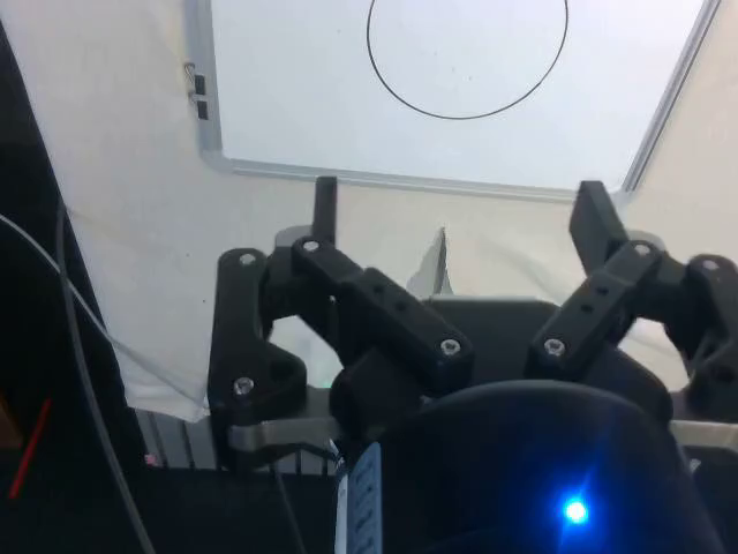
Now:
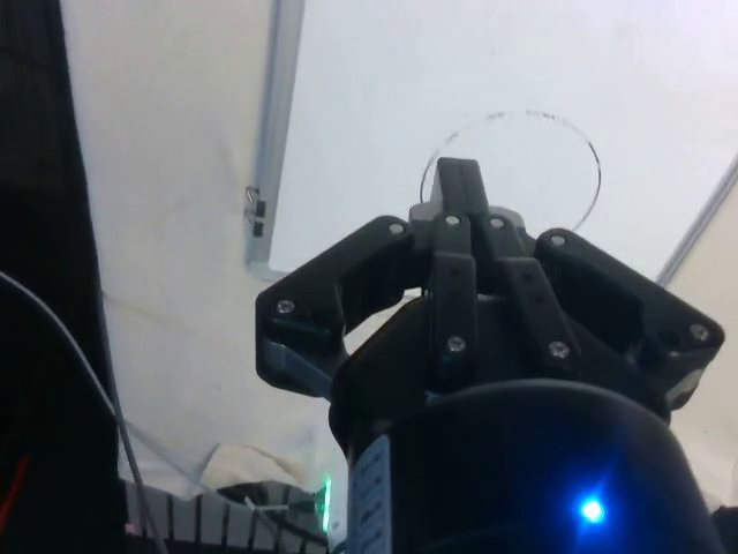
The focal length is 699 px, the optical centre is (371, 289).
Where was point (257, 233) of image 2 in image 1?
[203, 116]
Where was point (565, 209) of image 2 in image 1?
[532, 49]
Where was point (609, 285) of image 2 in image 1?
moved
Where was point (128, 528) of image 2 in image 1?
[148, 459]
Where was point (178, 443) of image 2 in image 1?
[176, 365]
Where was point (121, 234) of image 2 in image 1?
[68, 133]
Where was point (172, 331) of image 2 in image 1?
[143, 241]
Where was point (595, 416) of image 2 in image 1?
on the gripper
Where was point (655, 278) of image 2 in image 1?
[648, 126]
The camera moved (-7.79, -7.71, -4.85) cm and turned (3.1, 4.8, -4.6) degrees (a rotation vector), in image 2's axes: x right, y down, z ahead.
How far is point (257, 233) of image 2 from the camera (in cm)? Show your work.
Same point in image 1: (203, 116)
Lens distortion: small
Corrected for the turn = (203, 116) rotated by (-3.1, -4.8, 4.6) degrees = (155, 137)
Disparity in x = 155 − 257 = -102 px
Pixels from centre = 155 − 371 = -216 px
Depth = (focal length × move right − pixels from centre × move ahead) / disparity = (699 × (-7.79) − (-216) × (-4.85)) / (-102) = (-5445.21 − 1047.6) / (-102) = -6492.81 / (-102) = 63.7 cm
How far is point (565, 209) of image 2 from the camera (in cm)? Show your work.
Same point in image 1: (532, 49)
Lens distortion: small
Corrected for the turn = (532, 49) rotated by (-3.1, -4.8, 4.6) degrees = (486, 105)
Disparity in y = 105 − 209 = -104 px
Pixels from centre = 105 − 289 = -184 px
Depth = (focal length × move down − pixels from centre × move ahead) / disparity = (699 × (-7.71) − (-184) × (-4.85)) / (-104) = (-5389.29 − 892.4) / (-104) = -6281.69 / (-104) = 60.4 cm
